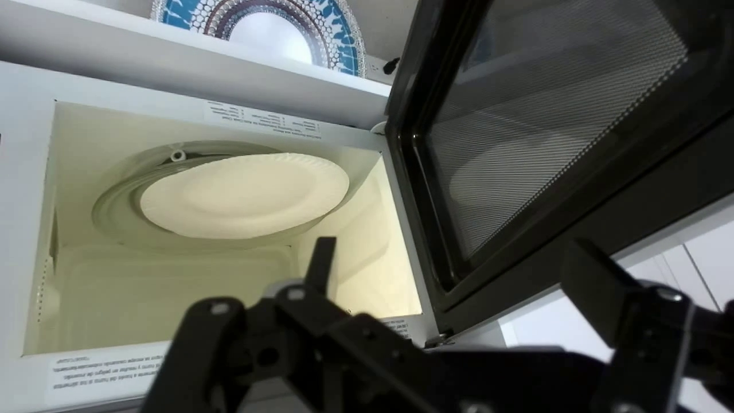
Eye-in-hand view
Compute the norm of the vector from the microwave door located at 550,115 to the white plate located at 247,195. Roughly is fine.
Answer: 35 centimeters
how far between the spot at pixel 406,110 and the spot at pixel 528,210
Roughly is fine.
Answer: 19 centimeters
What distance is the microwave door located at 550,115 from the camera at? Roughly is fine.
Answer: 27 centimeters
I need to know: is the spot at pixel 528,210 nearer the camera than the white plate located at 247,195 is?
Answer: yes
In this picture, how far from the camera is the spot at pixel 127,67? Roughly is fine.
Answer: 37 centimeters
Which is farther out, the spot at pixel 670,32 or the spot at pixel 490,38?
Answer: the spot at pixel 490,38
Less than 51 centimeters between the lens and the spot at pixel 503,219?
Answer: yes
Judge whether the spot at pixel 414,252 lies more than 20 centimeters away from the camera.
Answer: yes
